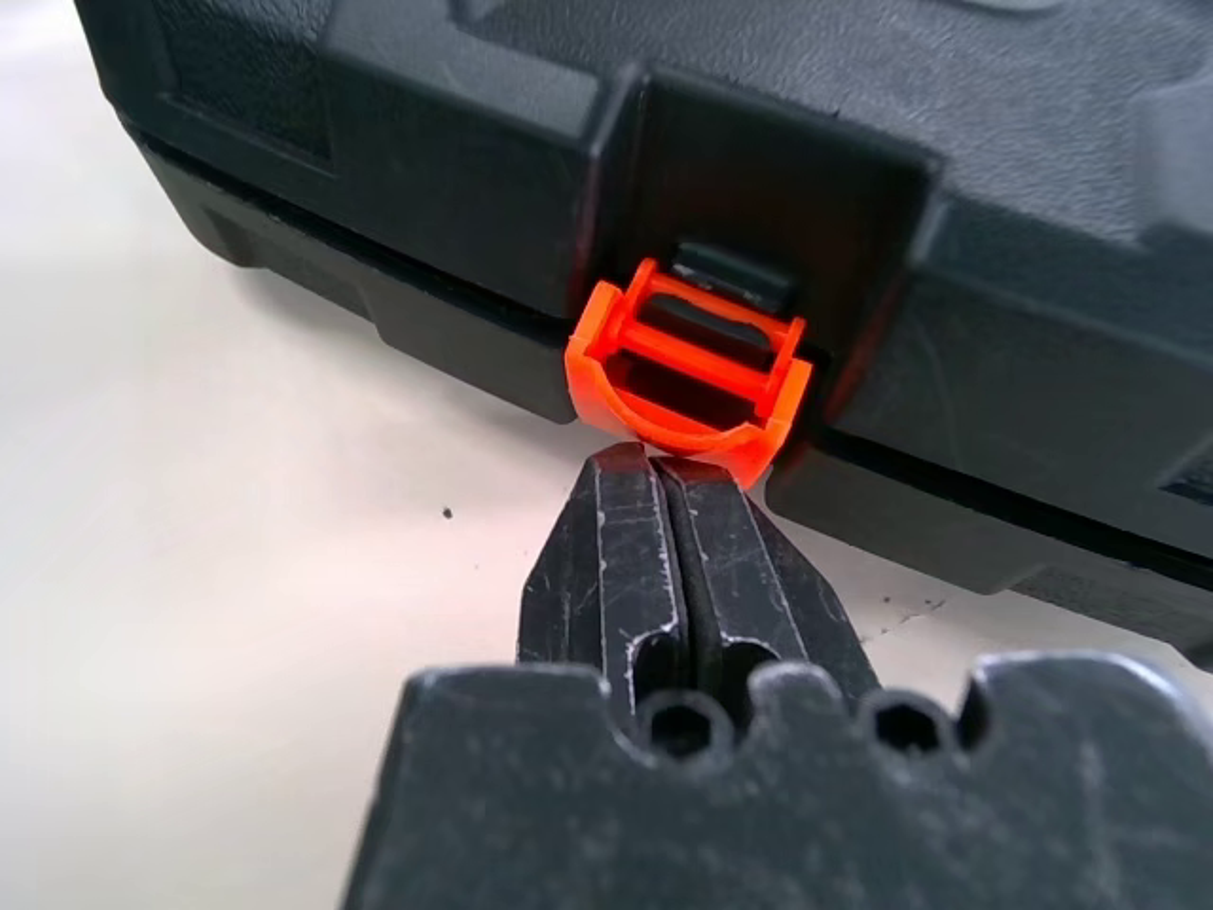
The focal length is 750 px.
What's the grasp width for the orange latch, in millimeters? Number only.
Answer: 28
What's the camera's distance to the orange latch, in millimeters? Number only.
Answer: 91
